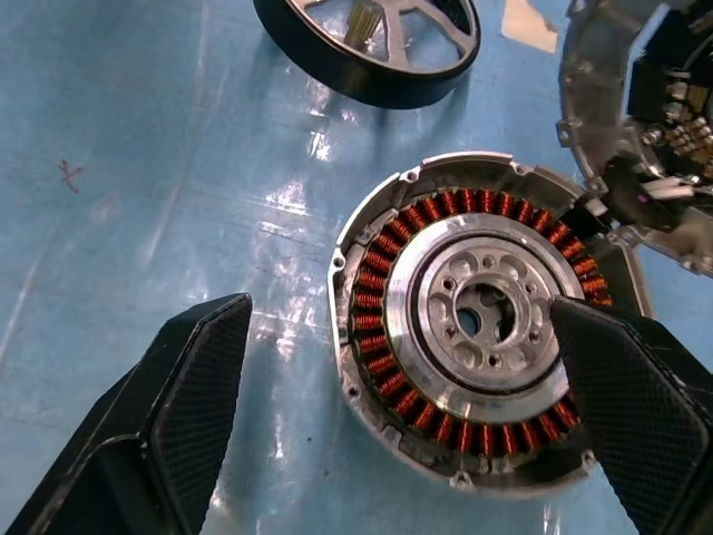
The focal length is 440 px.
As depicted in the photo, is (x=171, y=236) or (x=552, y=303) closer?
(x=552, y=303)

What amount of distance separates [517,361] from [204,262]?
9.6 centimetres

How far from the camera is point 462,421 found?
0.114 m

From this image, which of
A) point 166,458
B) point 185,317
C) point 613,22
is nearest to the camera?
point 166,458

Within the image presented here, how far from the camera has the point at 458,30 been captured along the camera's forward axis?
17.5 cm

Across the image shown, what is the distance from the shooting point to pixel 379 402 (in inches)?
4.49

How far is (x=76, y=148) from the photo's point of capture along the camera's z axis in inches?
5.52

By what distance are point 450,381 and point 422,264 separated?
1.30 inches

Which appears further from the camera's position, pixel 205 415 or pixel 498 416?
pixel 498 416

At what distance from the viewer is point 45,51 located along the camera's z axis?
148 mm

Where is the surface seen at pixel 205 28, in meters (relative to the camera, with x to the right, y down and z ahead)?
(-0.055, -0.090, 0.162)

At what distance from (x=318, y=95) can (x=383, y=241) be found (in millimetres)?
73

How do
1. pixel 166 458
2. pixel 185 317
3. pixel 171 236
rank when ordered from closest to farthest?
pixel 166 458 → pixel 185 317 → pixel 171 236

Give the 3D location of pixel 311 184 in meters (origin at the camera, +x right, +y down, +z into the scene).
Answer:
(-0.015, -0.030, 0.154)

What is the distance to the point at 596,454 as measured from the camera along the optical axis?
0.083 metres

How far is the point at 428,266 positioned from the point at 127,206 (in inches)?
3.74

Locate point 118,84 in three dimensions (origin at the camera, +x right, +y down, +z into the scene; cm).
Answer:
(-8.1, -6.4, 15.0)

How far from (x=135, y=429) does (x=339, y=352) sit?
0.213 feet

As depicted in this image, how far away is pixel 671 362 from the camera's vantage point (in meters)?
0.067

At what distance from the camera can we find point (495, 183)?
5.45 inches

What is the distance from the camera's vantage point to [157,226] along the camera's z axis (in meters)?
0.137

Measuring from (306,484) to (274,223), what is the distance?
0.261 ft

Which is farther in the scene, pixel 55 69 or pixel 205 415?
pixel 55 69
